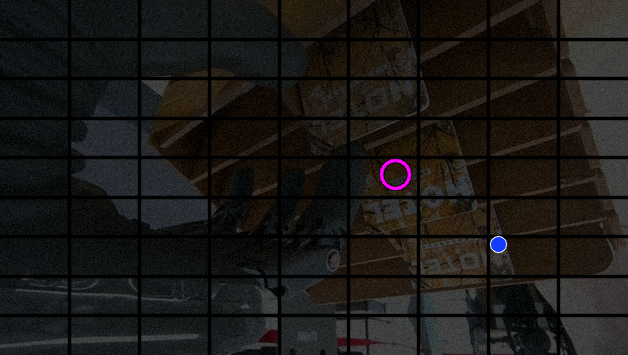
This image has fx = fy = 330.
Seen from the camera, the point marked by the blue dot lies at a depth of 19.0 centimeters.
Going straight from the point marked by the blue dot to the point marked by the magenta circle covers 7.4 centimeters.
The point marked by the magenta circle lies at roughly 18.5 centimeters from the camera.
